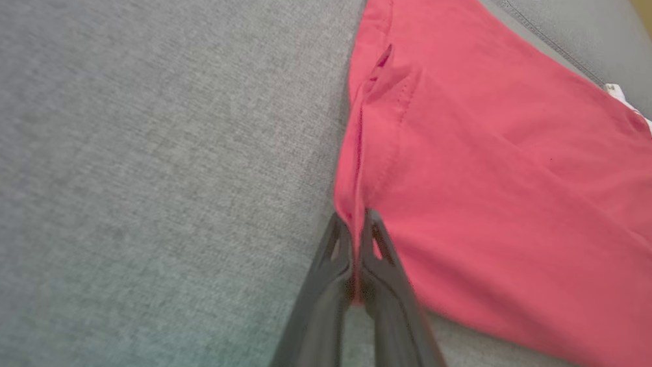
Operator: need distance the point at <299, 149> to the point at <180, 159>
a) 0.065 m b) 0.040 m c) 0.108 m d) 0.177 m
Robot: b
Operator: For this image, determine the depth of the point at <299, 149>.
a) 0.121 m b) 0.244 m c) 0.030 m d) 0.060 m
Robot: a
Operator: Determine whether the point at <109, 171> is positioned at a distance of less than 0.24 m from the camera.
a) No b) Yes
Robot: b
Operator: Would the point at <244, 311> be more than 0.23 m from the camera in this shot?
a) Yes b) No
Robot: b
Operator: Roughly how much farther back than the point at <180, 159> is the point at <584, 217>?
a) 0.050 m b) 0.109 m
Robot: a
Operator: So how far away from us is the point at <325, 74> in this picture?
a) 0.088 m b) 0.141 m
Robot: b
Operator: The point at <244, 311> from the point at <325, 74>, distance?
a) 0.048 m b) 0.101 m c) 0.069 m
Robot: b
